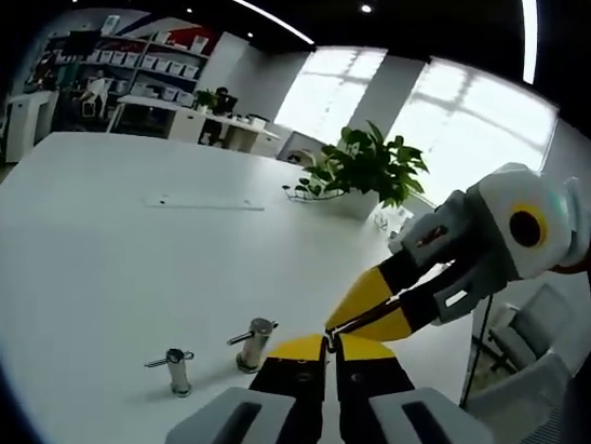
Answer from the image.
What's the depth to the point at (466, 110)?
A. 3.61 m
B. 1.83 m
B
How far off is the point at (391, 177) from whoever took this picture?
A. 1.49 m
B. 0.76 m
B
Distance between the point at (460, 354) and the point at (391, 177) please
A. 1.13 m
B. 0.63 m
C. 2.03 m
B
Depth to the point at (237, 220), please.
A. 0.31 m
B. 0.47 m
B
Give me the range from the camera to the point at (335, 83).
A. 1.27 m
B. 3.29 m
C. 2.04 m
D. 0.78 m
B
